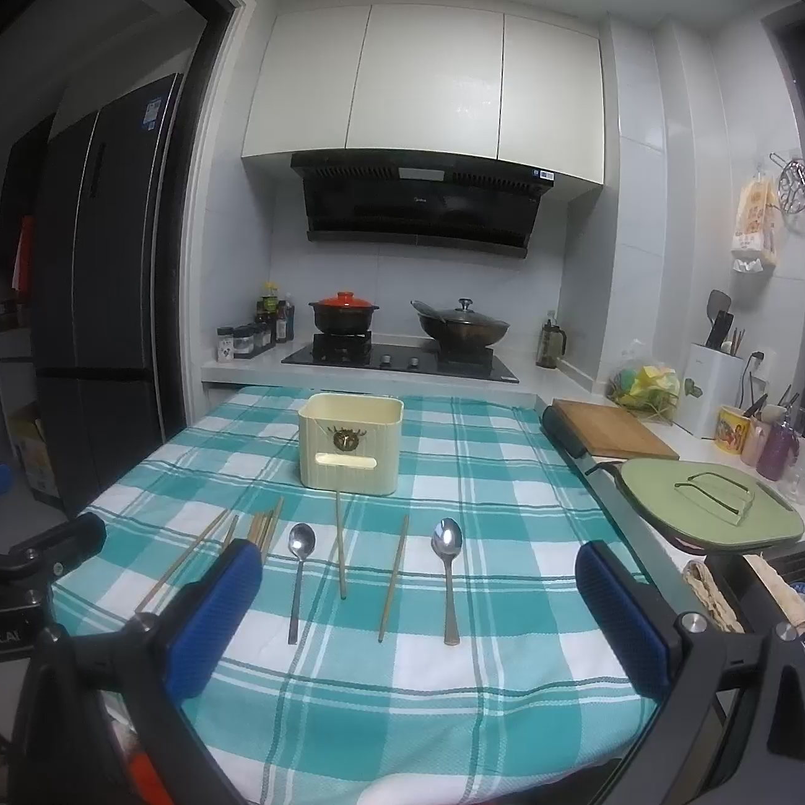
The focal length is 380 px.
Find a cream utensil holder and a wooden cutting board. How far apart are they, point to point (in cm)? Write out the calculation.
Cream utensil holder: pixel (349, 434), depth ≈ 55.5 cm
Wooden cutting board: pixel (610, 431), depth ≈ 73.7 cm
Difference across the image ≈ 51.1 cm
Depth difference = 73.7 − 55.5 = 18.2 cm
Total distance = √(difference across the image² + depth difference²) = √(51.1² + 18.2²) = 54.2 cm
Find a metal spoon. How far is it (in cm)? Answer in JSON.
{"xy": [446, 540], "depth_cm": 48.0}
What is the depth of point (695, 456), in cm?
71.4
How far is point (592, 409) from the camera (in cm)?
88.2
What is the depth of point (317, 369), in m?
1.082
